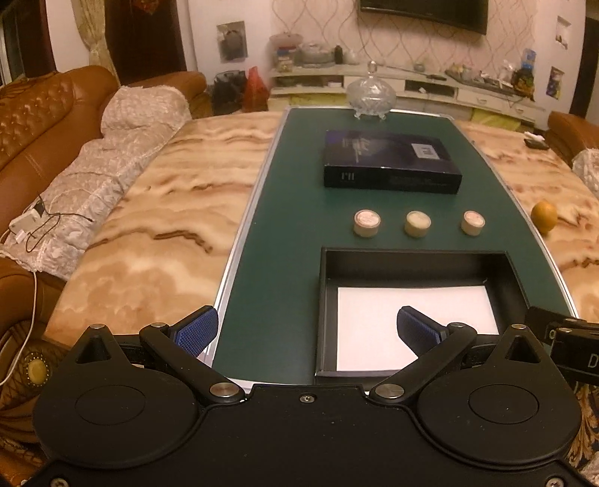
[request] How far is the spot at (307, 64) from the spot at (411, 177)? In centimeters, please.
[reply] about 176.9 centimeters
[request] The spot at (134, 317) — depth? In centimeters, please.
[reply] about 34.4 centimeters
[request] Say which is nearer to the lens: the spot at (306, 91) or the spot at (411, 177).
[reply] the spot at (411, 177)
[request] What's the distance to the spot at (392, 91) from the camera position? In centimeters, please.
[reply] about 70.3 centimeters
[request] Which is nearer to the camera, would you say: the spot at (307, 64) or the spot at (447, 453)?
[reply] the spot at (447, 453)
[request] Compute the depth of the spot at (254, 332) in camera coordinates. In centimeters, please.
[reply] about 32.3 centimeters
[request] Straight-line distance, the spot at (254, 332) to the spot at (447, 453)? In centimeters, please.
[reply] about 30.7 centimeters
